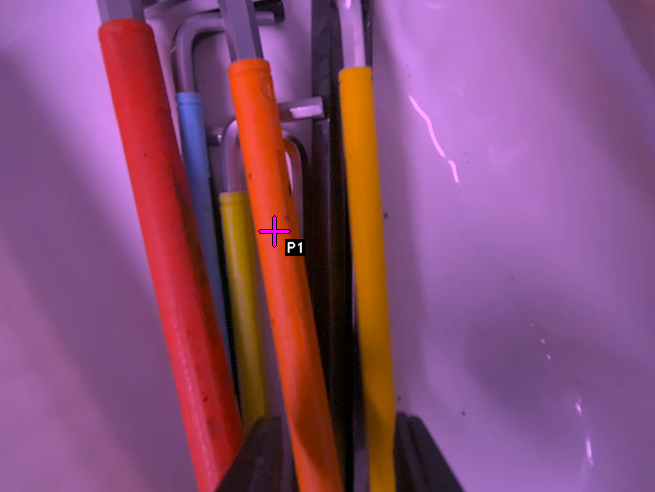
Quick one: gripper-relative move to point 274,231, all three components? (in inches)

Left 0.4 inches / up 1.5 inches / forward 1.0 inches

